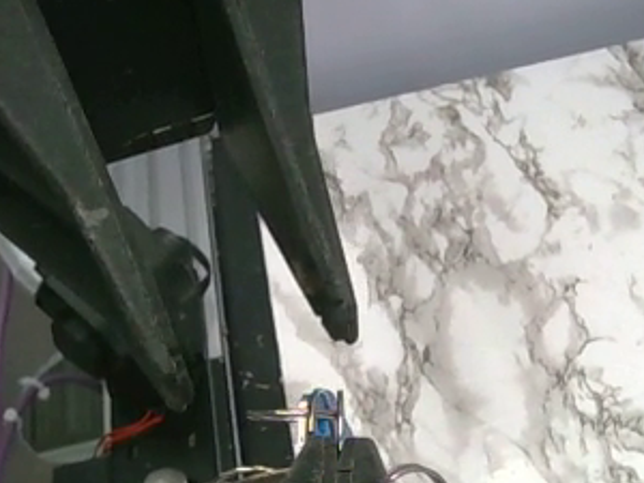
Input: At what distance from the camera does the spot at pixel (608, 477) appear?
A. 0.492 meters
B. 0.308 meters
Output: A
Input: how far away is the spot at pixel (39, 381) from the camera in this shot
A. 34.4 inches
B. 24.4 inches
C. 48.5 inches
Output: B
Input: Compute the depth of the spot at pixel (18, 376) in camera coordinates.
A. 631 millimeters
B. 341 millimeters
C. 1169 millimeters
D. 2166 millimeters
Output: A
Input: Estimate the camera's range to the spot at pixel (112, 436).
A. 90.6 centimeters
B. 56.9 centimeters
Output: B
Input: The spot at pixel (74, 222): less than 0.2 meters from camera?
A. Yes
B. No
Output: A
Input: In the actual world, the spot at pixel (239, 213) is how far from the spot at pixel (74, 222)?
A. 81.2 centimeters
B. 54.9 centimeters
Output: B
